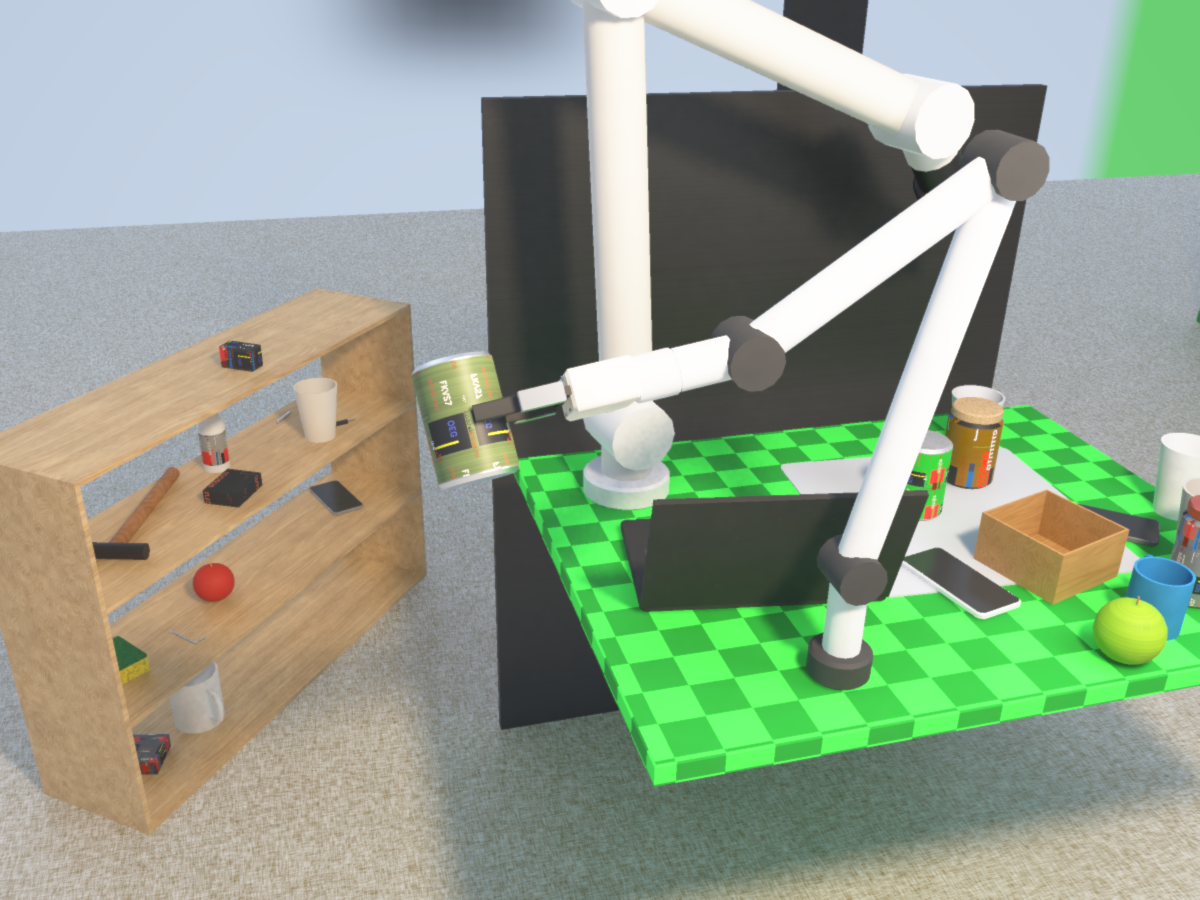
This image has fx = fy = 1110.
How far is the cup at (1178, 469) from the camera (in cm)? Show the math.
Actual span ≈ 12.4 cm
Edge pixels: (1172, 519), (1183, 433)
Apparent span = sqrt((1183 - 1172)^2 + (519 - 433)^2) = 87 px
Distance from the camera = focal length * actual span / apparent span = 1110 * 12.4 / 87 = 158.2 cm
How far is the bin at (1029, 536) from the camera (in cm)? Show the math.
Actual span ≈ 18.0 cm
Edge pixels: (982, 514), (1113, 577)
Apparent span = sqrt((1113 - 982)^2 + (577 - 514)^2) = 145 px
Distance from the camera = focal length * actual span / apparent span = 1110 * 18.0 / 145 = 137.8 cm
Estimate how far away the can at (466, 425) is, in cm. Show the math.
Actual span ≈ 11.2 cm
Edge pixels: (449, 356), (480, 481)
Apparent span = sqrt((480 - 449)^2 + (481 - 356)^2) = 129 px
Distance from the camera = focal length * actual span / apparent span = 1110 * 11.2 / 129 = 96.4 cm
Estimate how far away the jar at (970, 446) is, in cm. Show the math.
Actual span ≈ 13.2 cm
Edge pixels: (964, 488), (979, 398)
Apparent span = sqrt((979 - 964)^2 + (488 - 398)^2) = 91 px
Distance from the camera = focal length * actual span / apparent span = 1110 * 13.2 / 91 = 161.0 cm
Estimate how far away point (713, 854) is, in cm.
181.8
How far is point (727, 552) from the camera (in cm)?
126.6
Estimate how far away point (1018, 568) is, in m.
1.397
